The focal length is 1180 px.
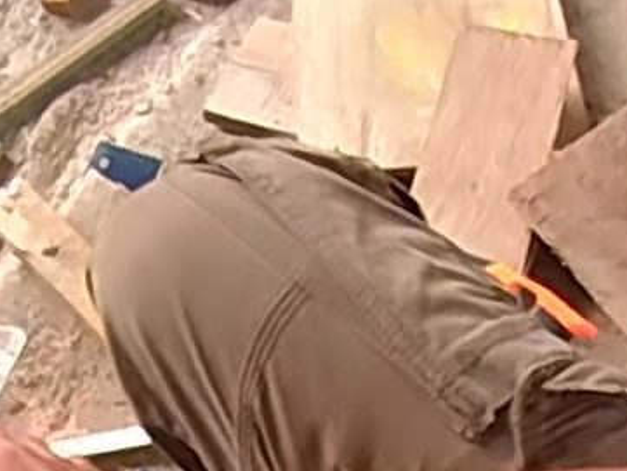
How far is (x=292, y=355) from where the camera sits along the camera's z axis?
0.47m

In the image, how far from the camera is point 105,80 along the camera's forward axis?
1085 millimetres

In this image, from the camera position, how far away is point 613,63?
41.89 inches

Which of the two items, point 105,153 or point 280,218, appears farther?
point 105,153

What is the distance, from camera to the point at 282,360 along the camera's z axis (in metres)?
0.47

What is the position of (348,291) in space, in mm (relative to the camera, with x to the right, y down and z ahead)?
(14, 22, 471)

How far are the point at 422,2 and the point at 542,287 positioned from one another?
0.33 m

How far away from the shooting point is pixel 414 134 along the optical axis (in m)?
0.96

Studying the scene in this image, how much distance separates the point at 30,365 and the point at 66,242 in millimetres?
100

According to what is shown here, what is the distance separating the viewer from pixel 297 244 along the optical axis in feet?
1.58

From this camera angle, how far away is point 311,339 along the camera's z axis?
1.526 feet

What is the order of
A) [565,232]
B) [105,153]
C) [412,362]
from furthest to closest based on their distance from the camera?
[105,153] → [565,232] → [412,362]

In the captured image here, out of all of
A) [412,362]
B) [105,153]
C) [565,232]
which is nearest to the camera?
[412,362]

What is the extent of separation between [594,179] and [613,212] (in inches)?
1.16

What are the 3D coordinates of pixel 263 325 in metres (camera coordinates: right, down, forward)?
(-0.020, 0.036, 0.471)

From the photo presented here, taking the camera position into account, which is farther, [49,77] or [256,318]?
[49,77]

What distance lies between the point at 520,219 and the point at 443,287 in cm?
43.6

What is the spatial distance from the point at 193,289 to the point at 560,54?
0.56 meters

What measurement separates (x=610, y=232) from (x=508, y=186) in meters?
0.09

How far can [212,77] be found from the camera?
3.463 feet

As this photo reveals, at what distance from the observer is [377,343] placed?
0.46 metres

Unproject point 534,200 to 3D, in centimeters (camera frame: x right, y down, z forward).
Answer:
(16.8, -2.7, 89.4)

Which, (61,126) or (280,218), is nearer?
(280,218)
